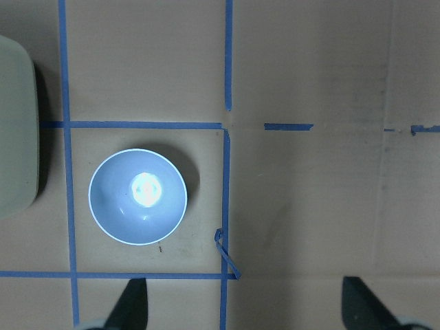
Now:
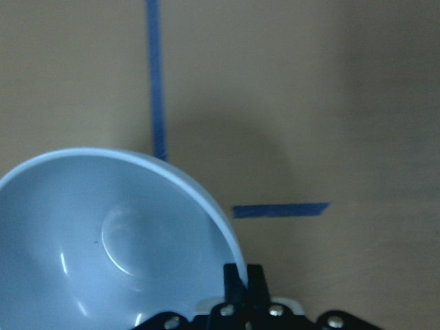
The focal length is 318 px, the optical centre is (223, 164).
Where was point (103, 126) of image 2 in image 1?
[198, 75]
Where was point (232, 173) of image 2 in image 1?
[265, 105]
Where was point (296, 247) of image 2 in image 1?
[296, 146]
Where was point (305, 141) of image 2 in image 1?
[304, 91]
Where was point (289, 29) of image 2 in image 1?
[301, 33]
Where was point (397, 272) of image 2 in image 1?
[345, 162]
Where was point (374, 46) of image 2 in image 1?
[341, 45]
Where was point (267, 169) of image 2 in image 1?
[284, 104]
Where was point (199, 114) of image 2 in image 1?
[251, 72]
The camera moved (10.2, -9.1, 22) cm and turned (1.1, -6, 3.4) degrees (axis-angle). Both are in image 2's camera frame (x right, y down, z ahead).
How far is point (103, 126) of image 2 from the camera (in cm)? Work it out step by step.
Match in image 1: (198, 75)
Lens distortion: small
With the camera's turn undone = (198, 75) rotated by (-1.1, 6, -3.4) degrees = (226, 82)
Parallax in x = 226 − 103 = 123 px
Pixels from centre = 226 − 223 = 3 px
Depth = (focal length × move right − pixels from centre × move ahead) ÷ parallax = (318 × 10.2 − 3 × 22) ÷ 123 = (3243.6 − 66) ÷ 123 = 3177.6 ÷ 123 = 25.8 cm
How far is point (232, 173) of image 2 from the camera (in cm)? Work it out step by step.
Match in image 1: (265, 105)
Lens distortion: small
With the camera's turn undone = (265, 105) rotated by (-1.1, 6, -3.4) degrees = (296, 107)
Parallax in y = 107 − 173 = -66 px
Pixels from centre = 107 − 164 = -57 px
Depth = (focal length × move down − pixels from centre × move ahead) ÷ parallax = (318 × (-9.1) − (-57) × 22) ÷ (-66) = (-2893.8 − (-1254)) ÷ (-66) = -1639.8 ÷ (-66) = 24.8 cm
